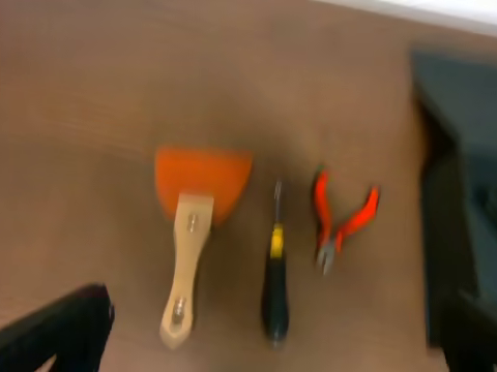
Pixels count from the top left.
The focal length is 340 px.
To grasp the wooden handle located at (x=197, y=223), the jaws have to slide left.
The loose tools located at (x=274, y=300) sits 8 inches from the gripper's fingertips.
